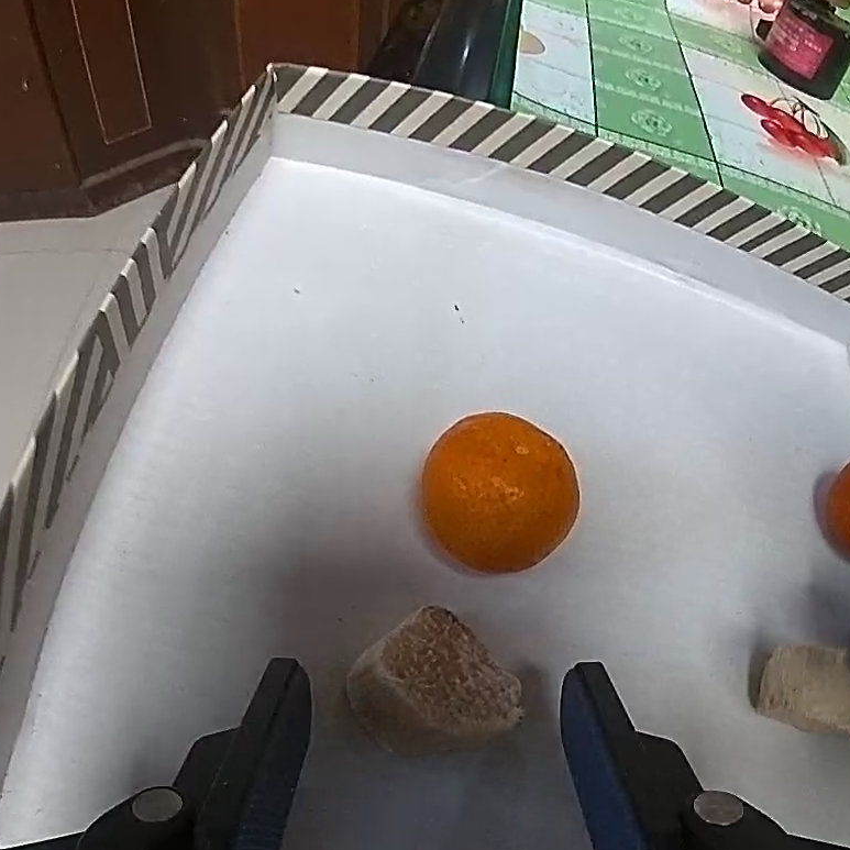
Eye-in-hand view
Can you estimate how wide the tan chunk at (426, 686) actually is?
Roughly 2.8 cm.

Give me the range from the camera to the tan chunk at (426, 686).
I'd estimate 12.3 cm.

